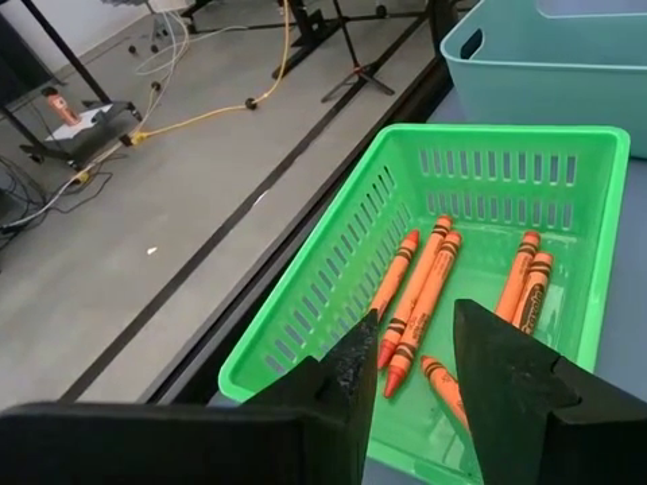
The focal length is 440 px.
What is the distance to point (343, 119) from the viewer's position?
1979mm

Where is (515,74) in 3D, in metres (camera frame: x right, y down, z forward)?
(0.102, -0.090, 0.224)

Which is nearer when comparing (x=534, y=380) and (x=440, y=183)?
(x=534, y=380)

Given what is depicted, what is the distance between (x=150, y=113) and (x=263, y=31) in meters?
1.022

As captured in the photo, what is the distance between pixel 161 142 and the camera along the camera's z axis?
2.492 metres

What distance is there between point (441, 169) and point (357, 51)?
2.464 meters

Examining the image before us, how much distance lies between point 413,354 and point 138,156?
2.543 meters

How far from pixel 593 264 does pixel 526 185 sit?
0.241ft

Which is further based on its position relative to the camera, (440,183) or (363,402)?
(440,183)

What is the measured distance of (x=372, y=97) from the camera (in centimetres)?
202.1

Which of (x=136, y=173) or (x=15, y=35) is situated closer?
(x=136, y=173)

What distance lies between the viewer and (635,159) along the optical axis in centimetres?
22.2

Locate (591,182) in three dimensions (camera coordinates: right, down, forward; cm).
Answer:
(11.7, -2.6, 18.0)

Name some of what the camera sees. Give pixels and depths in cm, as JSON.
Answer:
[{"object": "green tray", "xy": [333, 270], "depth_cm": 19.7}]

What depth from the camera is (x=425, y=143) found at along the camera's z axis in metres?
0.215

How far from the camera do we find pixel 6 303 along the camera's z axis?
1910 millimetres

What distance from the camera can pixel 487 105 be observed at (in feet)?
0.834

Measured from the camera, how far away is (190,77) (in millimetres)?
3045
